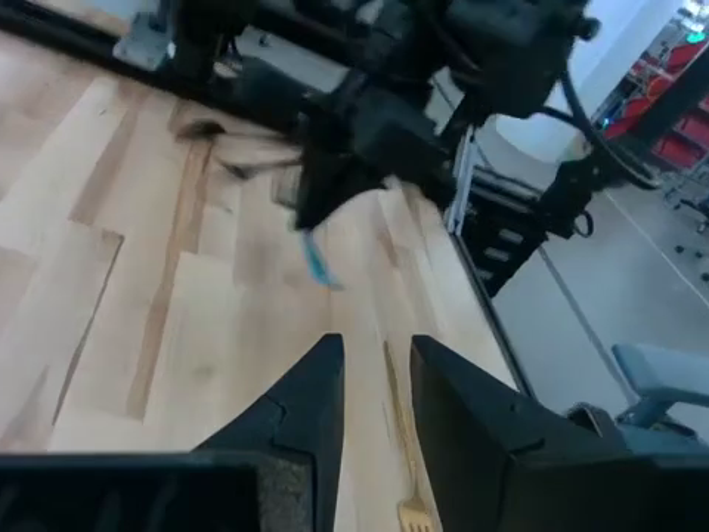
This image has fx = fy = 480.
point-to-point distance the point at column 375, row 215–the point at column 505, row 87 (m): 0.30
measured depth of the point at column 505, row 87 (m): 0.29
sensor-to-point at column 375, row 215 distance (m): 0.58
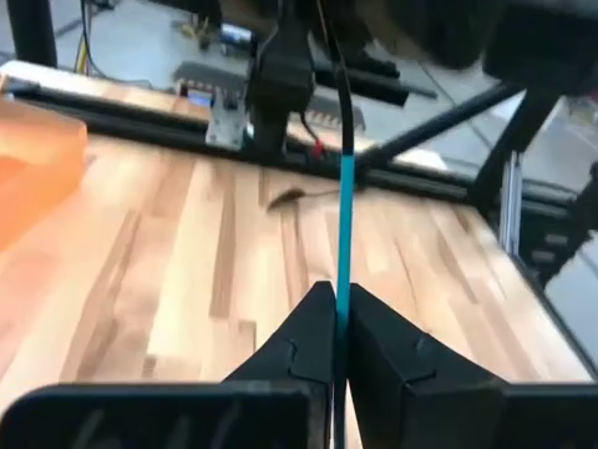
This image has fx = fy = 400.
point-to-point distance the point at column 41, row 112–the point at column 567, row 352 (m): 0.63
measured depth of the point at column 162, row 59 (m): 3.04
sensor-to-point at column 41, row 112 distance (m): 0.43
